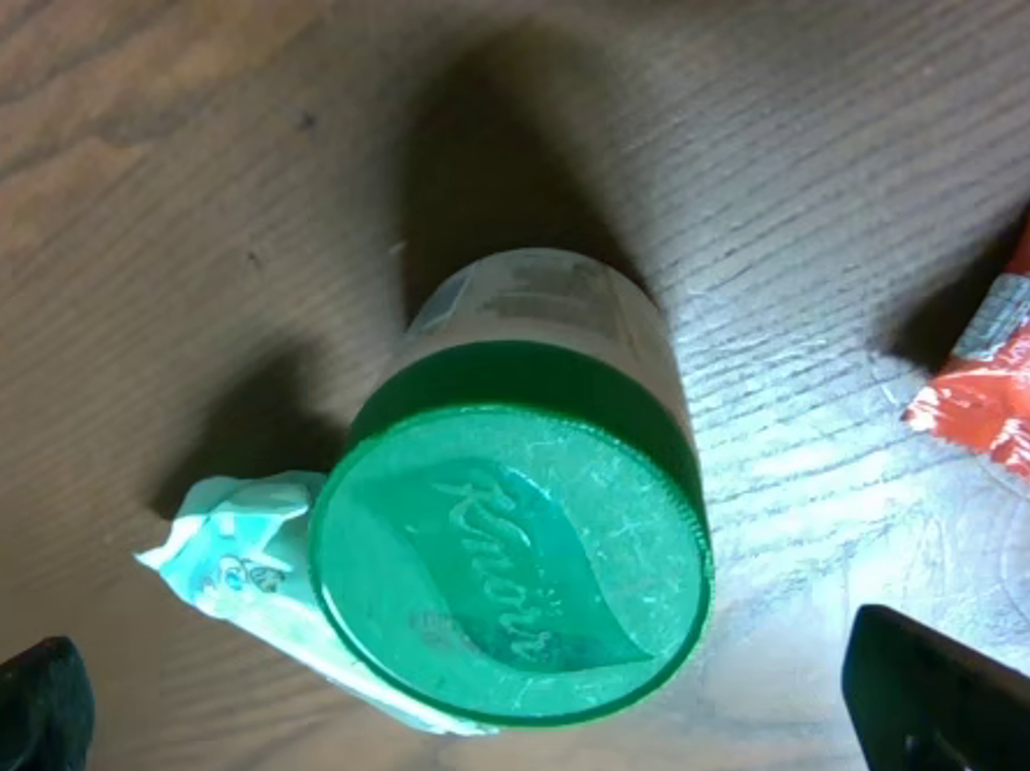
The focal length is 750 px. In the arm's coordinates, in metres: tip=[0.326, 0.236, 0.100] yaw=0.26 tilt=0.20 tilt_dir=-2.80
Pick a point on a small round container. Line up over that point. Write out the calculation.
Small round container: at (515, 556)
Going straight down, the gripper lands at: (479, 575)
Offset right in the picture ≈ 0.005 m
Offset up in the picture ≈ 0.005 m
Picture right, in the arm's axes = (cos(yaw), sin(yaw)) = (cos(0.26), sin(0.26)) = (0.966, 0.257)
Picture up, in the arm's axes = (-sin(yaw), cos(yaw)) = (-0.257, 0.966)
Move = offset right × picture right + offset up × picture up = 0.005 × (0.966, 0.257) + 0.005 × (-0.257, 0.966) = (0.004, 0.006) m
Target = tip + move = (0.326, 0.236) + (0.004, 0.006) = (0.330, 0.242) m
Length of the move = √(0.004² + 0.006²) = 0.007 m
Lined up already (within 0.02 m)? 0.007 < 0.02, so yes
